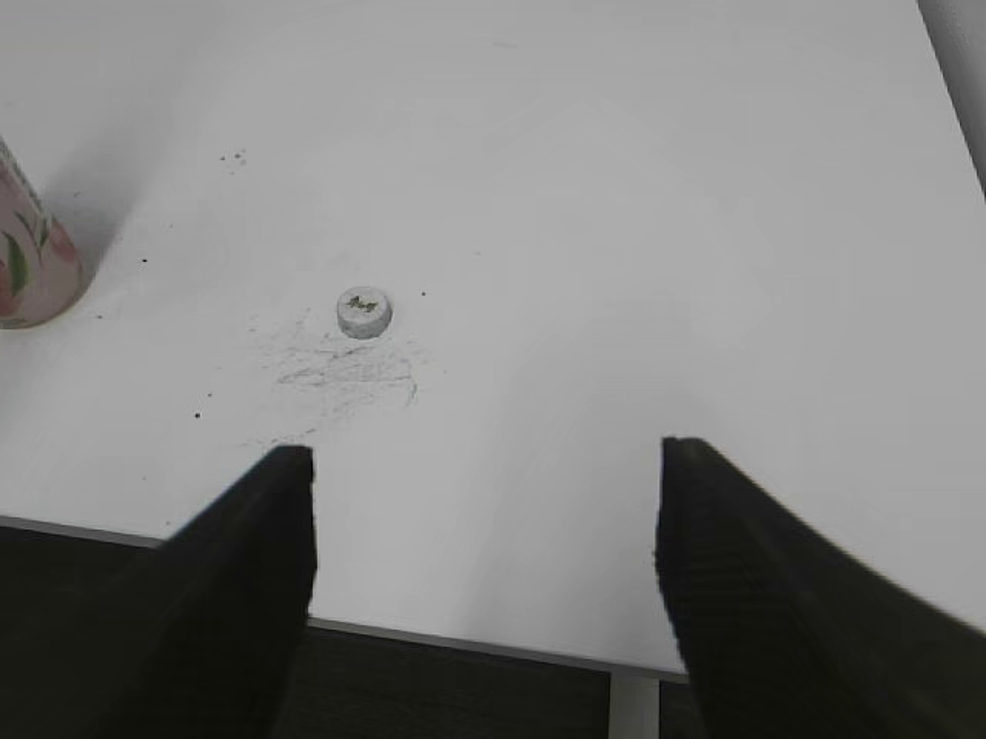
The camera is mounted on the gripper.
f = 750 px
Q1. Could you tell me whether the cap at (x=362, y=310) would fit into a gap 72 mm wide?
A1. Yep.

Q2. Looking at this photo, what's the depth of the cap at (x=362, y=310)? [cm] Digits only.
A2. 41.9

